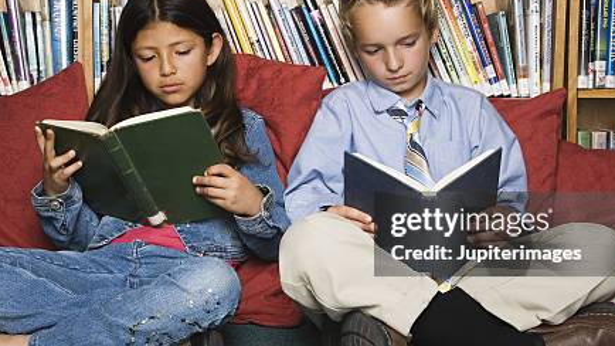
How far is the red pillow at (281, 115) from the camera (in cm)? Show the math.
Endpoints: (283, 63), (284, 183)
Actual span ≈ 25.5 cm
Apparent span = √((284 − 283)² + (183 − 63)²) = 120 px
Focal length ≈ 880 px
Distance from the camera = focal length × actual span ÷ apparent span = 880 × 25.5 ÷ 120 = 187.0 cm
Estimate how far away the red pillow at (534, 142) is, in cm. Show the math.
Endpoints: (531, 97), (531, 194)
Actual span ≈ 20.6 cm
Apparent span = 194 − 97 = 97 px
Distance from the camera = focal length × actual span ÷ apparent span = 880 × 20.6 ÷ 97 = 186.9 cm
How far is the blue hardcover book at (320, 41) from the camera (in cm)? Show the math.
Endpoints: (301, 5), (338, 83)
Actual span ≈ 20.2 cm
Apparent span = √((338 − 301)² + (83 − 5)²) = 86 px
Distance from the camera = focal length × actual span ÷ apparent span = 880 × 20.2 ÷ 86 = 206.7 cm
